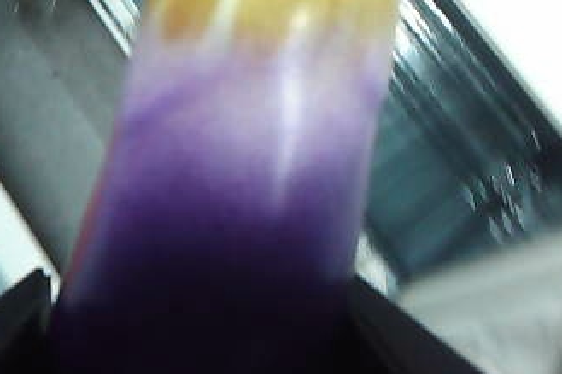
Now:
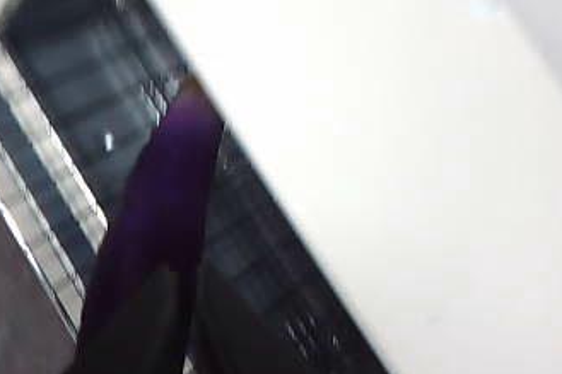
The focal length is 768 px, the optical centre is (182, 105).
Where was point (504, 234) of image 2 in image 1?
out of view
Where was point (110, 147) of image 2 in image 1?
out of view
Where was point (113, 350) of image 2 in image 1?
on the gripper
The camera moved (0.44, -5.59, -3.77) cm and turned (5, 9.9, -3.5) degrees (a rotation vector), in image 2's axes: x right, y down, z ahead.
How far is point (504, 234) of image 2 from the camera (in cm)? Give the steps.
In image 1: out of view, so can't triangulate
Estimated depth: about 33.7 cm
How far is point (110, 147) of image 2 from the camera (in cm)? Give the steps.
In image 1: out of view, so can't triangulate
Estimated depth: about 45.7 cm
